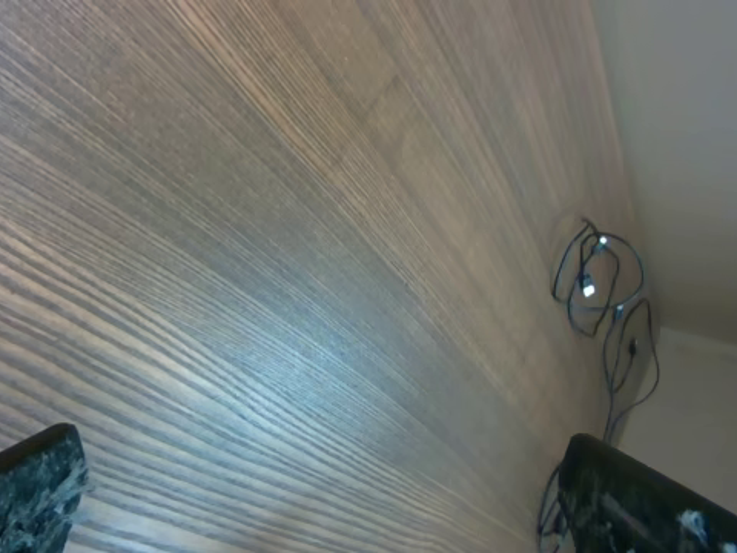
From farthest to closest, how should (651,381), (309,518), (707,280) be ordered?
(651,381) → (707,280) → (309,518)

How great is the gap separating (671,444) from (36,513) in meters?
1.128

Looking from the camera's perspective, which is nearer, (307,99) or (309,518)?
(307,99)

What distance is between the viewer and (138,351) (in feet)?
0.794

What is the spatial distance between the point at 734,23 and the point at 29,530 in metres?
0.663

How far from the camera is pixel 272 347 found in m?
0.306

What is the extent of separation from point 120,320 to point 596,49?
57.0 centimetres

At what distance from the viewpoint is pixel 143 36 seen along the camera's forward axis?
0.215 m

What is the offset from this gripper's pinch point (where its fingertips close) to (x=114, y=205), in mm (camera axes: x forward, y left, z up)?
(125, 108, 67)

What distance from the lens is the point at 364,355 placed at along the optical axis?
37.5cm

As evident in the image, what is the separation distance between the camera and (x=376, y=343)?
38.3cm

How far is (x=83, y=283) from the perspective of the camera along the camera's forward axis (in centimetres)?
21.6

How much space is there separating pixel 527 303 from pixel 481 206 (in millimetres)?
164

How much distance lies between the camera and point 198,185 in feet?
0.817

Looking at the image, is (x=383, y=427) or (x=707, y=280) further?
(x=707, y=280)

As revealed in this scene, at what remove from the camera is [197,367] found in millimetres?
269

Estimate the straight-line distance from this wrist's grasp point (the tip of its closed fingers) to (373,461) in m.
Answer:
0.338

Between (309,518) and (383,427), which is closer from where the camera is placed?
(309,518)

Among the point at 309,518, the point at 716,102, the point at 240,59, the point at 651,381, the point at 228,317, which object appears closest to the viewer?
the point at 240,59

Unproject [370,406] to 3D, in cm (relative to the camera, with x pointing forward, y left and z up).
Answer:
(39.4, -0.1, -10.2)

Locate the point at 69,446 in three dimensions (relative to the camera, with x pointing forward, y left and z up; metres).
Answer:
(0.086, 0.054, -0.031)

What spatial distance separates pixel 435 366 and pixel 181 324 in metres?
0.257

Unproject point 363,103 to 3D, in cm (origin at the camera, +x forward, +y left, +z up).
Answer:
(32.3, 0.4, 11.2)

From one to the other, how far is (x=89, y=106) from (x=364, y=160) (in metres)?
0.174

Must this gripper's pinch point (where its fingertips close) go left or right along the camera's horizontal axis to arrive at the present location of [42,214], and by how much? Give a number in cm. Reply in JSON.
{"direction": "left", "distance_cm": 12.9}

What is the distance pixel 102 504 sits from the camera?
0.243 metres

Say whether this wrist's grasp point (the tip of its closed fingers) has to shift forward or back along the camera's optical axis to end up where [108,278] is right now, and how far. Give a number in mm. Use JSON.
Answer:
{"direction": "forward", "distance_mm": 129}
